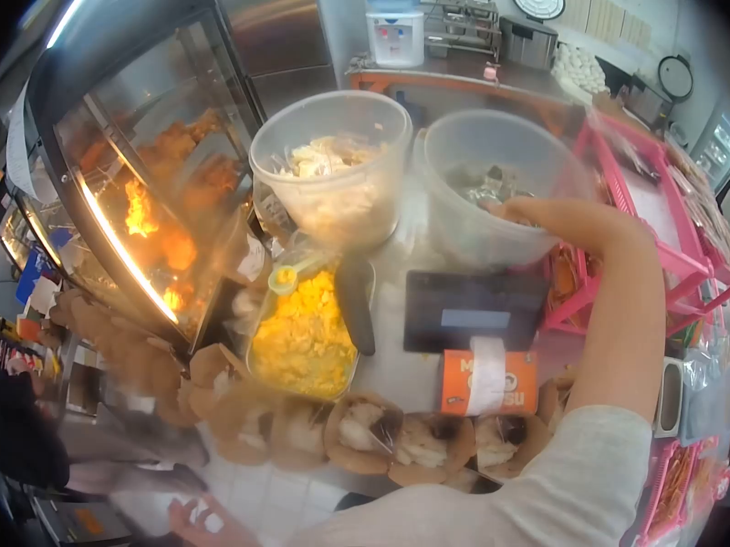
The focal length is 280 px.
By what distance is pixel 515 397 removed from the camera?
39.0cm

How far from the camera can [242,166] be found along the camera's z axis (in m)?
0.531

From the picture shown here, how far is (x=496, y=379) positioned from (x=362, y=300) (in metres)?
0.259

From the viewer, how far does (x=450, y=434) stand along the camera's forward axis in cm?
40.1

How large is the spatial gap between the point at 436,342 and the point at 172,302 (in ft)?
1.559

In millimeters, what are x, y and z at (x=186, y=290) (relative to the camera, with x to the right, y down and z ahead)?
(-327, 28, 441)

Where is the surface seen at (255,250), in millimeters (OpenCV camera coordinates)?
(-208, -45, 505)

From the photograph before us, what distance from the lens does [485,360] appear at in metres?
0.409

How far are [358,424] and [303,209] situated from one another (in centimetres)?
40.7

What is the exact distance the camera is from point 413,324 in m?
0.485

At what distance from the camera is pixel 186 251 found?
1.408 feet

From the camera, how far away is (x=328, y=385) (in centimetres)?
48.9

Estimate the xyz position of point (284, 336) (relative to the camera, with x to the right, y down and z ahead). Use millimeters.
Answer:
(-158, 123, 527)

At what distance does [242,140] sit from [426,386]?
2.039 feet

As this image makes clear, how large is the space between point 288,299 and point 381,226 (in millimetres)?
246

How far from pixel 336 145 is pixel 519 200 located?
1.415 ft

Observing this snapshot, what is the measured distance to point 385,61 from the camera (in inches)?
43.70

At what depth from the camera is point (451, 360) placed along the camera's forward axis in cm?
43.9

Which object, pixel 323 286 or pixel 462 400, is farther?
pixel 323 286
